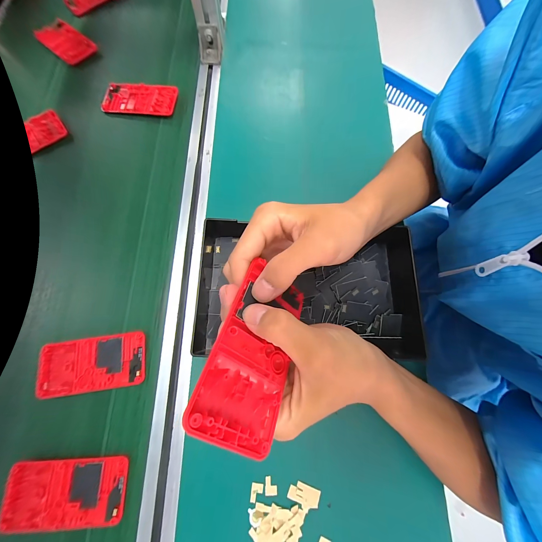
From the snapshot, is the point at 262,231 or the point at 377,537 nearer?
the point at 262,231

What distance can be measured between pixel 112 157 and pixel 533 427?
679mm

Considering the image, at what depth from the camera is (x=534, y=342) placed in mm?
179

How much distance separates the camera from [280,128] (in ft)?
2.049

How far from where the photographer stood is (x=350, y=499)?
60.4cm

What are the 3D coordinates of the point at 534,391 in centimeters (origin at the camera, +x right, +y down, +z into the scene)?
(22.4, 10.2, 19.7)

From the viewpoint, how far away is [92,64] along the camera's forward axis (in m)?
0.434

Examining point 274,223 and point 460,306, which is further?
point 460,306

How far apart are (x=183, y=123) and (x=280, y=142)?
332 millimetres

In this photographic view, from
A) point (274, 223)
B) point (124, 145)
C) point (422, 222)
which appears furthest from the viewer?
point (124, 145)

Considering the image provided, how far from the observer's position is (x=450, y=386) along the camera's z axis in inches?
13.08

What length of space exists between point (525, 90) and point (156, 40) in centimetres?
64.6

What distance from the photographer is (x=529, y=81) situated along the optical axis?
0.176 metres

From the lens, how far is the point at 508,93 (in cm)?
18.6

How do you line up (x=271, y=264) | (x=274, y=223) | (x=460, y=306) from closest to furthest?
(x=271, y=264) → (x=274, y=223) → (x=460, y=306)

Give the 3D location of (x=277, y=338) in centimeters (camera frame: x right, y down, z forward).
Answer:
(0.4, 4.1, 14.1)

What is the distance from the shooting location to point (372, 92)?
22.33 inches

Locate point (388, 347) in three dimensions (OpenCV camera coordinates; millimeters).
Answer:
(153, 100, 302)

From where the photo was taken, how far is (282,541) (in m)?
0.246

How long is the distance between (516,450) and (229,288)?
242mm

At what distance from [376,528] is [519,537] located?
540mm

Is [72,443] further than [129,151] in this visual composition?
Yes

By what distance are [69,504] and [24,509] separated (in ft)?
0.161
